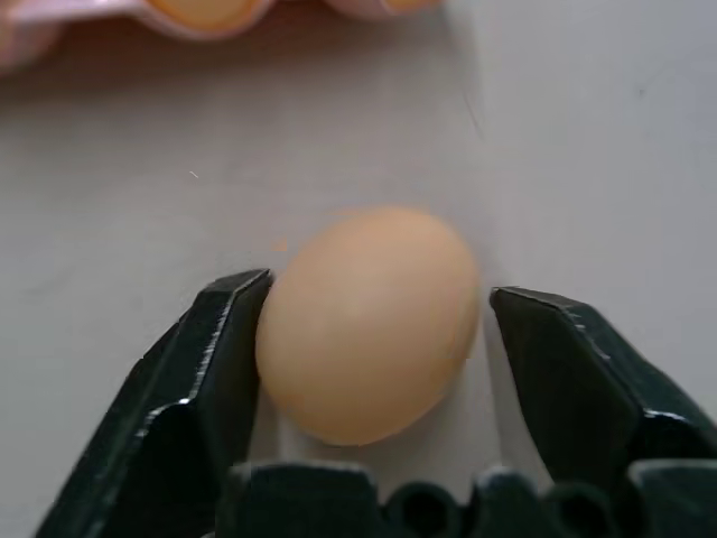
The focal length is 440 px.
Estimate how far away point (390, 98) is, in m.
0.126
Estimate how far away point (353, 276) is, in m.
0.076
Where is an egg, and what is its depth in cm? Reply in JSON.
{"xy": [370, 316], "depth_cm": 7.4}
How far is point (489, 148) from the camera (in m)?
0.127
